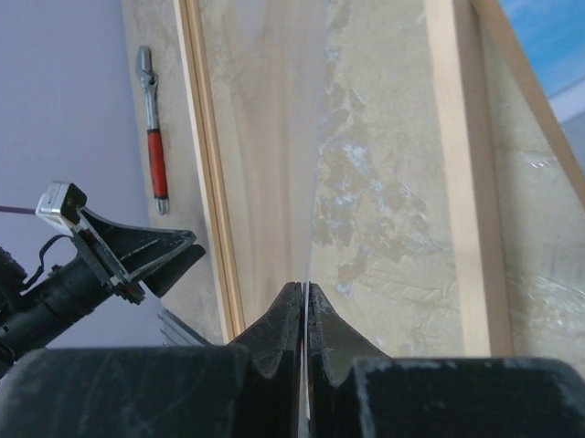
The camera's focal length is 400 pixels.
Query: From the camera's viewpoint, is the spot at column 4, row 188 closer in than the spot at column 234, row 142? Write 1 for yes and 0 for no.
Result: 0
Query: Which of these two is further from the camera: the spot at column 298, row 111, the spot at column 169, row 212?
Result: The spot at column 169, row 212
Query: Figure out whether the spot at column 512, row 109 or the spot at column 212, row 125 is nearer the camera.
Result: The spot at column 512, row 109
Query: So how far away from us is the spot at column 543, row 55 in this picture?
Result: Around 15.9 cm
